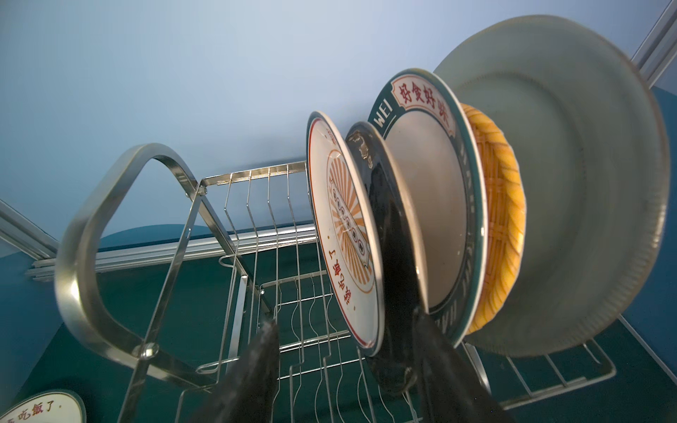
To point right at the yellow woven plate at (502,220), the image-frame shift for the gripper is up.
The gripper is lined up with the black plate at (388,257) once it moves 0.026 meters right and 0.006 meters up.
Only counting the approach direction, the black plate at (388,257) is forward of the fingertip plane by 0.033 meters.
Measured against the claw, the yellow woven plate at (502,220) lies right.
